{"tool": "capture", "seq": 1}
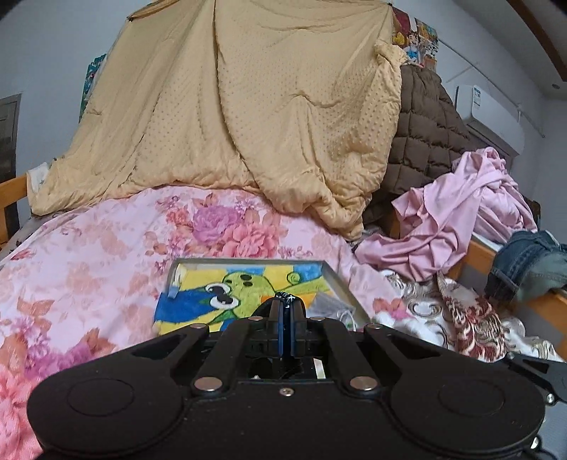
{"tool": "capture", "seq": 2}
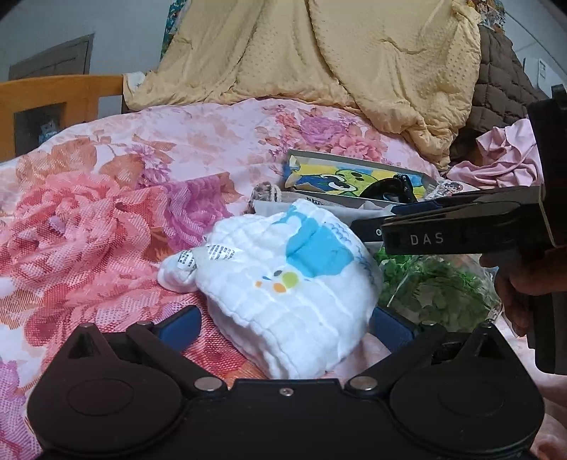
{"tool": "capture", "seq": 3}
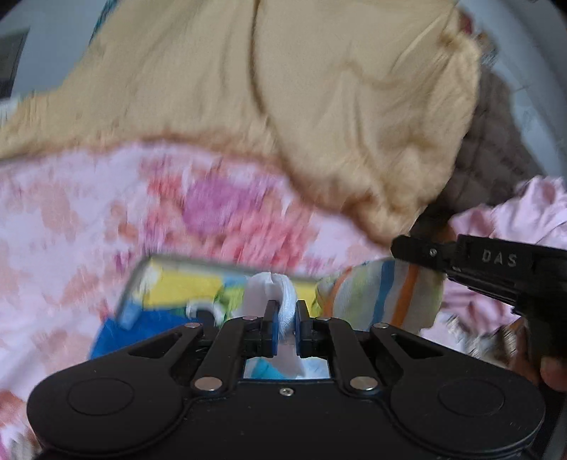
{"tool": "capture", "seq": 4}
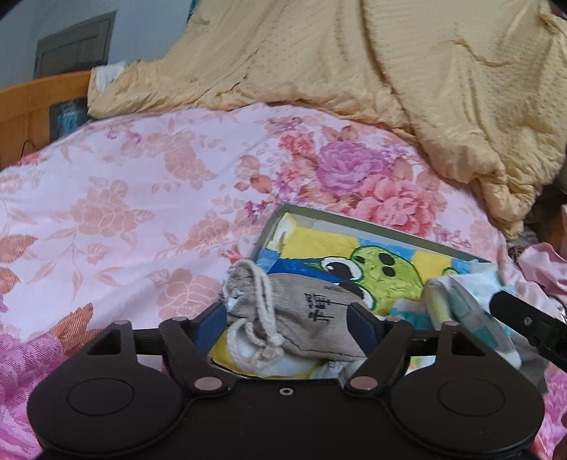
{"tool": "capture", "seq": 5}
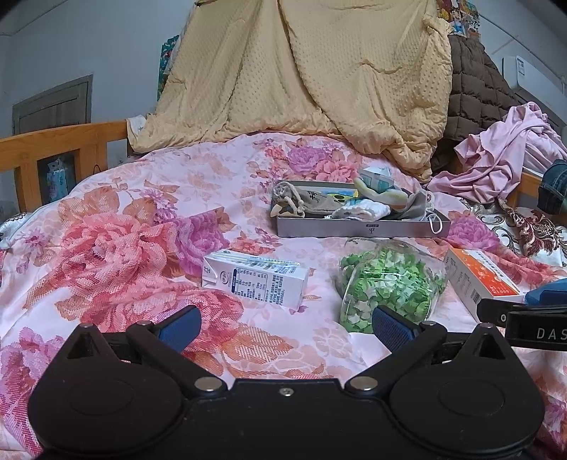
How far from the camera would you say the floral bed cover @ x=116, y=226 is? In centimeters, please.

about 26.0 cm

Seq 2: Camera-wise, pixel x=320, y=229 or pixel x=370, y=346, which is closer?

pixel x=370, y=346

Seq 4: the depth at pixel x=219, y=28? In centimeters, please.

about 58.5 cm

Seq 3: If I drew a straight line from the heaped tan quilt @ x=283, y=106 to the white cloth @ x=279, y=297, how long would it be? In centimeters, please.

about 55.5 cm

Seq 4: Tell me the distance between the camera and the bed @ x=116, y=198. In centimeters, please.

about 22.9 cm

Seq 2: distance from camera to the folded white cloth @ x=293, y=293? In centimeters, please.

about 14.6 cm

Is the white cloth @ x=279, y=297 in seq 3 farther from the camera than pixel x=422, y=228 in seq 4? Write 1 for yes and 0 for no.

0

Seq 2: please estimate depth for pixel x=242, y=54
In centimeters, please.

about 70.6 cm

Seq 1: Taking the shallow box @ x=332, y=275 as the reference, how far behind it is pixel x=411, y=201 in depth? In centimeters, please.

about 9.9 cm

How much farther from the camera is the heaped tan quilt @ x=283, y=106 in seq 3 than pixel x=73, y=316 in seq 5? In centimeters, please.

40.7 cm

